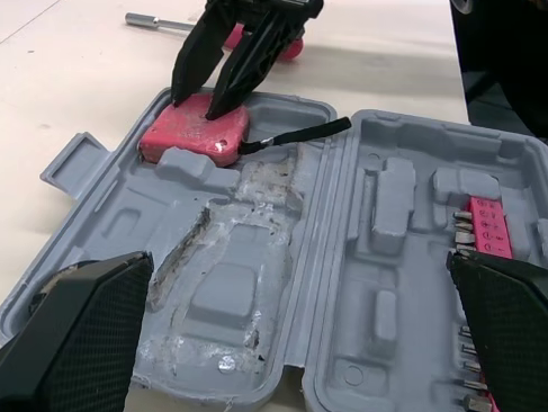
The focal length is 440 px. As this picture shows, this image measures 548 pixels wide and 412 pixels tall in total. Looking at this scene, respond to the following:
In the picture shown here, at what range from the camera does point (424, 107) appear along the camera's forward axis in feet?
1.09

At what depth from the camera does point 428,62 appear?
38.5 cm

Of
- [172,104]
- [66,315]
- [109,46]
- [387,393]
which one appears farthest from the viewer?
[109,46]

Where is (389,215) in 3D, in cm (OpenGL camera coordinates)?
(5.8, -0.5, -22.5)

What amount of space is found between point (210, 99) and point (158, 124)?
0.04 metres

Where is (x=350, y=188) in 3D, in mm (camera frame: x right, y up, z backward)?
(40, 9, -237)

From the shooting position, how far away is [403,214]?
226mm

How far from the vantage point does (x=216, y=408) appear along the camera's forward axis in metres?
0.16

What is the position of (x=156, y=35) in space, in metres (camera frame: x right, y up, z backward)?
(-0.108, 0.156, -0.407)

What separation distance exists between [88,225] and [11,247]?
0.05 metres

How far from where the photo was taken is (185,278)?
20.6cm

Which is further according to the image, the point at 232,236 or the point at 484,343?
the point at 232,236

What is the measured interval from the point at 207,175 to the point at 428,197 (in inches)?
4.85

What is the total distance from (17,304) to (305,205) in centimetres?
14.3

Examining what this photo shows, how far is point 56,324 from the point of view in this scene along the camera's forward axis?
0.207ft

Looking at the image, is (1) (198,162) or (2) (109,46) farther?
(2) (109,46)

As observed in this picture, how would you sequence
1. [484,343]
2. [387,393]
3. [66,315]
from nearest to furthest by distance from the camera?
1. [66,315]
2. [484,343]
3. [387,393]

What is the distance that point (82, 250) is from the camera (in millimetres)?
209

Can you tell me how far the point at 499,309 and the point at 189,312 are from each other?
141mm

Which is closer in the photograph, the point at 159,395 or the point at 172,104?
the point at 159,395

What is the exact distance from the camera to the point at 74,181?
0.747 feet

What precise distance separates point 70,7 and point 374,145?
35.8 cm

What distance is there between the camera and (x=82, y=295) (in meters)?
0.07
